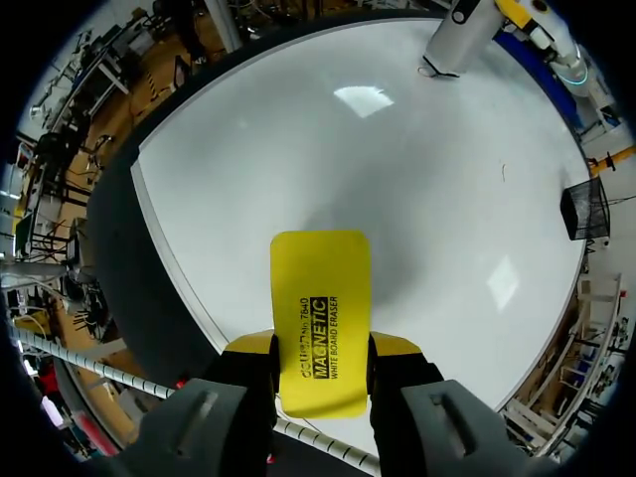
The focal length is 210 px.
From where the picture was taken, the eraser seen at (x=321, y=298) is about 0.096 m away.
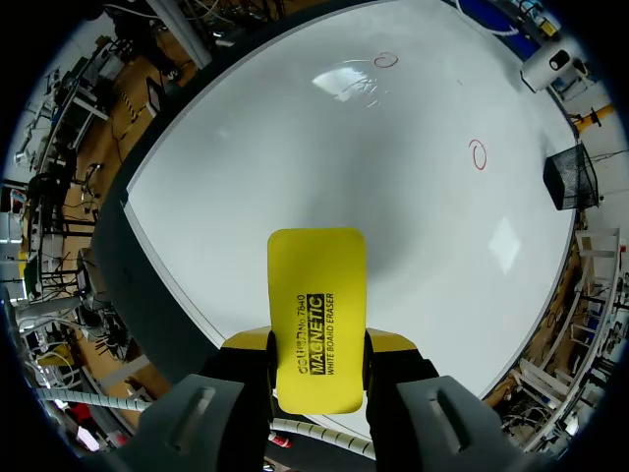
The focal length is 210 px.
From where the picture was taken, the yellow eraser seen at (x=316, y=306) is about 0.090 m away.
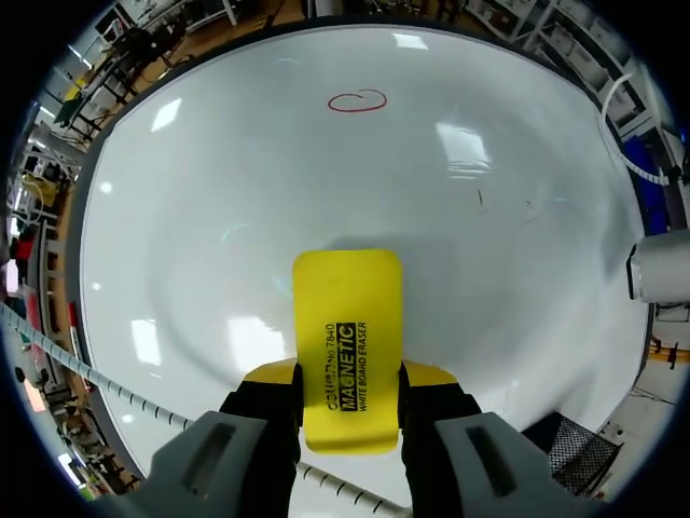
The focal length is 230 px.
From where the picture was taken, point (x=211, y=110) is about 0.140 m away.
